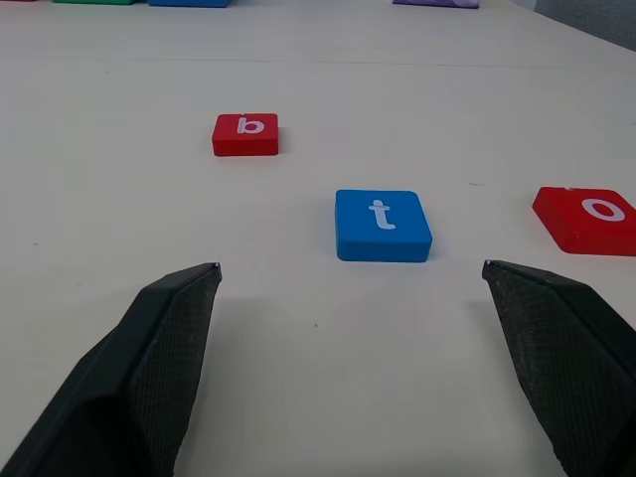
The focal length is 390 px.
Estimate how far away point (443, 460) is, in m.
0.081
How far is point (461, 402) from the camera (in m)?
0.091
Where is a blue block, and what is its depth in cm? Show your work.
Location: (381, 224)
Endpoints: (336, 226), (427, 226)
Size in the image = 427 - 336 = 91 px
Actual size ≈ 3.0 cm
Depth = focal length * actual size / size in the image = 390 * 3.0 / 91 = 12.9 cm
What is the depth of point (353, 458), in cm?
8.2
